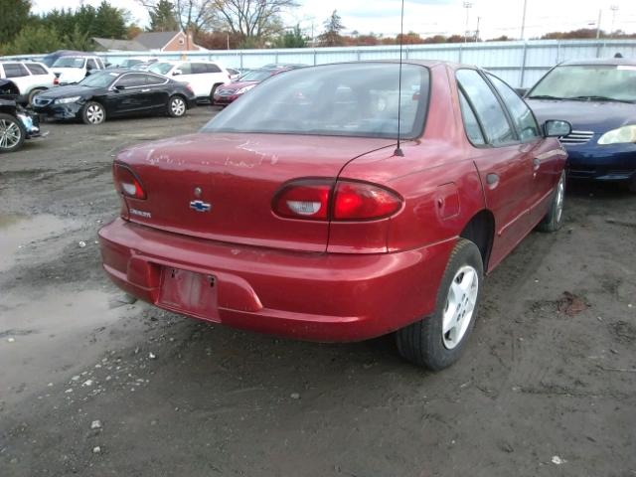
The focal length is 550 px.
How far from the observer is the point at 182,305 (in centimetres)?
254

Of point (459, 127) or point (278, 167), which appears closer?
point (278, 167)

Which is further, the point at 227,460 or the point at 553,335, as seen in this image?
the point at 553,335

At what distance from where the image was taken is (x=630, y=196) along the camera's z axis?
6551 mm

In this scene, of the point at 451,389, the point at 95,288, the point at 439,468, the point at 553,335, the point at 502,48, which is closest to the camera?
the point at 439,468

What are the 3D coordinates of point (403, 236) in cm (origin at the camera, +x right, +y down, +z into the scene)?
(36, -1, 232)

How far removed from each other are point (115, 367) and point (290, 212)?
1468 mm

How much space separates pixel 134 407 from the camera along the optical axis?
8.71ft

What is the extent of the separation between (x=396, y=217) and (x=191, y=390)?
1382 millimetres

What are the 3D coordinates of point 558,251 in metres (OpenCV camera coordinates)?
(2.06, 0.11, 4.74)

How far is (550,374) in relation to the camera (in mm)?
2883

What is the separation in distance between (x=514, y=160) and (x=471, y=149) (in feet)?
2.19

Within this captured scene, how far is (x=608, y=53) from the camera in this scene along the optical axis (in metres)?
21.3

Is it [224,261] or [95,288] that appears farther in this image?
[95,288]

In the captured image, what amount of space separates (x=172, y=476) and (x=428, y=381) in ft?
4.34

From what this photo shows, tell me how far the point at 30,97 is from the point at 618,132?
17145mm

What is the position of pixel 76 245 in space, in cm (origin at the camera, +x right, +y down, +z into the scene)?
(-222, 7, 507)

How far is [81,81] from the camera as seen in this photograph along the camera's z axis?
15.9 metres

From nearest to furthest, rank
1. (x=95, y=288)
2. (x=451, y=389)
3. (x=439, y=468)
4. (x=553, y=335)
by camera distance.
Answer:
1. (x=439, y=468)
2. (x=451, y=389)
3. (x=553, y=335)
4. (x=95, y=288)

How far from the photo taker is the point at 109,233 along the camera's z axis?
2.89m

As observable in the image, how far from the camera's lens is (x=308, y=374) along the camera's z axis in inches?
115

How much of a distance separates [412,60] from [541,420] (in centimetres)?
220

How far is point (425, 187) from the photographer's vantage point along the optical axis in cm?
242
